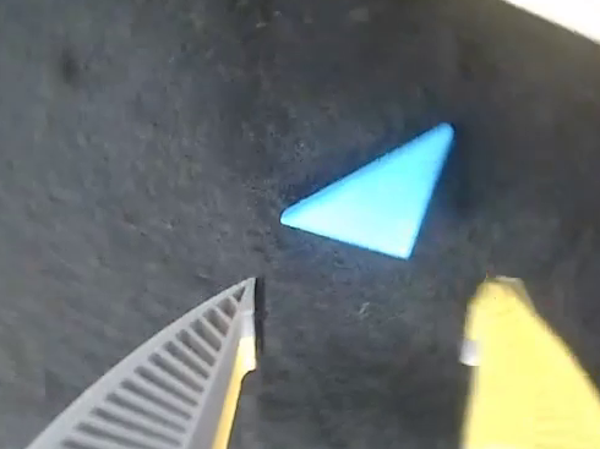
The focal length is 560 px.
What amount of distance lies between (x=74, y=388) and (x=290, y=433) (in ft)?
0.250

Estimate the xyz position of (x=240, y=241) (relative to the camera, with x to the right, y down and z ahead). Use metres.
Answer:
(-0.017, 0.005, 0.157)

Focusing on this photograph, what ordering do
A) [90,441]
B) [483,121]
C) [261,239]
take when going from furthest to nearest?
[261,239]
[483,121]
[90,441]

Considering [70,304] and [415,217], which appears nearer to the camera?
[415,217]

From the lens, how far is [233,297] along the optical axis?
115 millimetres

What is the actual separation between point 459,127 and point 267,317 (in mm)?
76

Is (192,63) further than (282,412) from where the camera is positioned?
No

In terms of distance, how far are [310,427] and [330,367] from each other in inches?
0.96

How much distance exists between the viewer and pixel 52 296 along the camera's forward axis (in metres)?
0.179

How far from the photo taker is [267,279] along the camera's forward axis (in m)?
0.160

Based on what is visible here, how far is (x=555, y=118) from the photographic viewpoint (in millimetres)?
130

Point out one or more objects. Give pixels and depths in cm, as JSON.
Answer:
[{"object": "blue triangle", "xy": [378, 197], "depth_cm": 14.1}]

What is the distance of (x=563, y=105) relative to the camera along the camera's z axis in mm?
128

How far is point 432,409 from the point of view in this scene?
166 mm

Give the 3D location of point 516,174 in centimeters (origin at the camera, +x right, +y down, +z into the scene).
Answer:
(5.2, -1.2, 13.6)

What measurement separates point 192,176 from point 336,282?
4.9 centimetres

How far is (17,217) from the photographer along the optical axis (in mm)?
171

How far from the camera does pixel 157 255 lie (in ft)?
0.539
